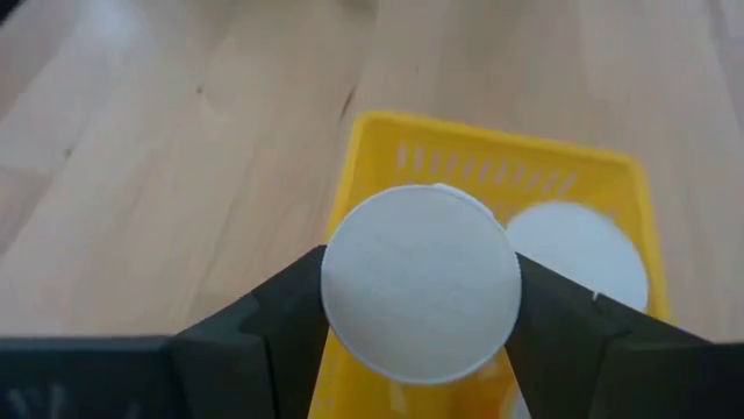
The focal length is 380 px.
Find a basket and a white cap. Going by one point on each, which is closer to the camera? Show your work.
Basket: pixel (517, 170), depth ~ 15.4 cm
White cap: pixel (422, 281), depth ~ 8.4 cm
Comparison: 8.4 < 15.4
Closer to the camera: white cap
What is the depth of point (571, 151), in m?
0.144
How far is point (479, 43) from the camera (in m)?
0.245
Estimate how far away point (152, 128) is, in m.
0.204
